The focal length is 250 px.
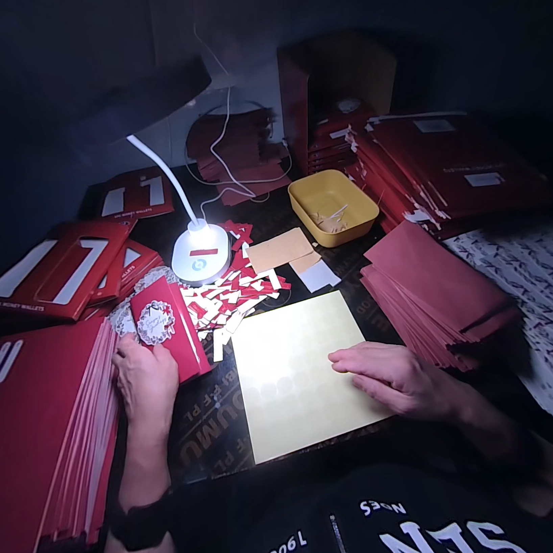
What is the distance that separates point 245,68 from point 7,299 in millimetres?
744

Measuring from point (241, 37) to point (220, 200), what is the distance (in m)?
0.408

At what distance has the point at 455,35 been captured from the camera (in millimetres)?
607

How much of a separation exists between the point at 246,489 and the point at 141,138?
2.656ft

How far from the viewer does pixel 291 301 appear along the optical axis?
0.471m

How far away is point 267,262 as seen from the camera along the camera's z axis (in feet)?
1.710

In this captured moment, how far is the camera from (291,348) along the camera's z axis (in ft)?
1.382

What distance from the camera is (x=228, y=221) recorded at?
0.601m

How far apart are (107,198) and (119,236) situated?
0.280m

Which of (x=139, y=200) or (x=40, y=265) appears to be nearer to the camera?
(x=40, y=265)

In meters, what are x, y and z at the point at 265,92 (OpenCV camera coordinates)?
(-0.030, -0.522, 0.707)

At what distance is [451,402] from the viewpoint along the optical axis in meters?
0.259

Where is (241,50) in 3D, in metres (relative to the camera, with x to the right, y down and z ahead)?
(-0.091, -0.586, 0.644)

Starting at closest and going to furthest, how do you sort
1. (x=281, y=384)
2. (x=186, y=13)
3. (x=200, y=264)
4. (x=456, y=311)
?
(x=456, y=311), (x=281, y=384), (x=200, y=264), (x=186, y=13)

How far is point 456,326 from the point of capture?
31.4 centimetres

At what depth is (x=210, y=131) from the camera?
66.8 cm

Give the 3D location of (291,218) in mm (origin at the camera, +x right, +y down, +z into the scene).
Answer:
(36, -137, 588)

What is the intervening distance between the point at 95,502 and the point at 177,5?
3.028ft

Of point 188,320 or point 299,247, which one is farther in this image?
point 299,247

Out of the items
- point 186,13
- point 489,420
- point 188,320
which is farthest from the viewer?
point 186,13

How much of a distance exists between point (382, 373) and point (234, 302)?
27.2 centimetres

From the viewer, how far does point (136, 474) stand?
0.896 feet

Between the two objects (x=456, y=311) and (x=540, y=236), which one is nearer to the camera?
(x=456, y=311)
